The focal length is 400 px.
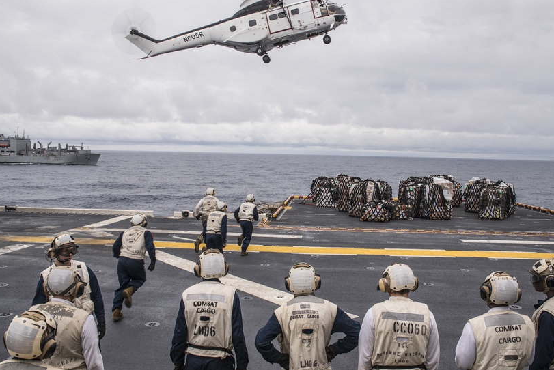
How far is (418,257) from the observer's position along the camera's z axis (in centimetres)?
1329

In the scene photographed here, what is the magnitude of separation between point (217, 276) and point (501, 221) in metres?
22.4

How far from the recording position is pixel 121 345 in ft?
22.6

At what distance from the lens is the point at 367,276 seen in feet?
36.0

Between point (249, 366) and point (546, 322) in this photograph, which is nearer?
point (546, 322)

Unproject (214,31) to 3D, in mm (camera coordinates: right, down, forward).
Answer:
(-2639, -6450, 16783)

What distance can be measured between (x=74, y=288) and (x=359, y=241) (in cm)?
1255

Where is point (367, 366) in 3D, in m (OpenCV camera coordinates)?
(0.91, 1.83, 4.08)

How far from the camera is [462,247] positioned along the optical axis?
48.7ft

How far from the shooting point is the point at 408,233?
692 inches

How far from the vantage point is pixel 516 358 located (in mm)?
3895

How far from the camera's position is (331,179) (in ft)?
89.8

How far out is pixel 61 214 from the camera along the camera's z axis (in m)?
21.3

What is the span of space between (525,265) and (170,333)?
10928mm

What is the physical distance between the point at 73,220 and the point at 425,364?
18813mm

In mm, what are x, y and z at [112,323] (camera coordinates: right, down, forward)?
(-3132, 2643, 7737)

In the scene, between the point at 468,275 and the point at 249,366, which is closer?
the point at 249,366

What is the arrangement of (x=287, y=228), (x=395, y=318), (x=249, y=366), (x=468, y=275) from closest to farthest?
(x=395, y=318)
(x=249, y=366)
(x=468, y=275)
(x=287, y=228)

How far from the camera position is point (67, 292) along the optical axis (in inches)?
166

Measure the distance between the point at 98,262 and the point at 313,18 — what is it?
40.7ft

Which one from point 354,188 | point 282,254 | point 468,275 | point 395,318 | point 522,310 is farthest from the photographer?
point 354,188

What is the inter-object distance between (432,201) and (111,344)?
64.6 ft

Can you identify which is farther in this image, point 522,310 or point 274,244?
point 274,244
